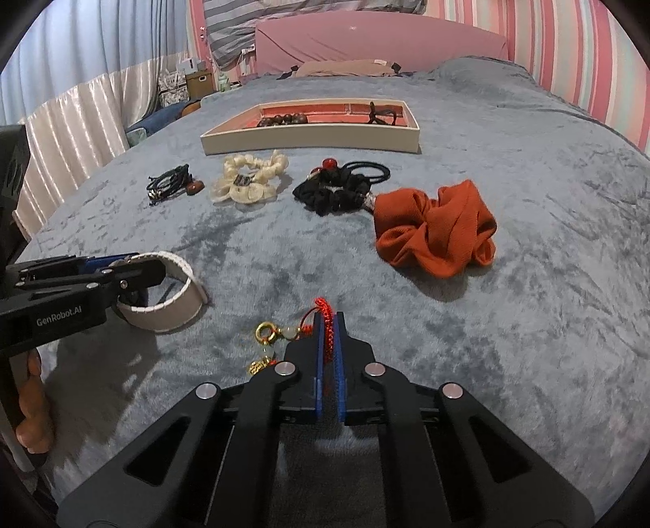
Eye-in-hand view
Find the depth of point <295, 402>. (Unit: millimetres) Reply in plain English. 64 mm.
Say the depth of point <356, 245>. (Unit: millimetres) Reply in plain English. Looks like 177 mm.
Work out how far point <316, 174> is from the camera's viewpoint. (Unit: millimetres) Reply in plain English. 221 mm, roughly.
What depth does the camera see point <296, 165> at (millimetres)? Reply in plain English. It's roughly 280 mm from the lens.
